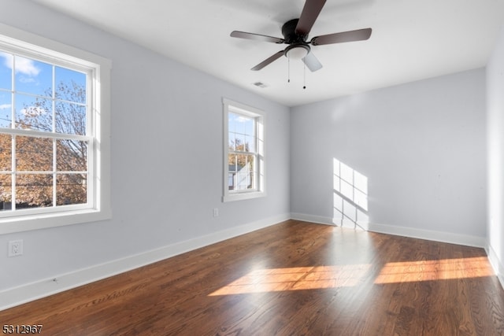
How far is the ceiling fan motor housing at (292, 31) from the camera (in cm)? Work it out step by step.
Endpoints: (282, 34), (307, 34)
Actual size ≈ 25.7 cm
Apparent size = 307 − 282 = 25 px
Focal length ≈ 240 px
Distance = focal length × actual size / apparent size = 240 × 25.7 / 25 = 246.7 cm
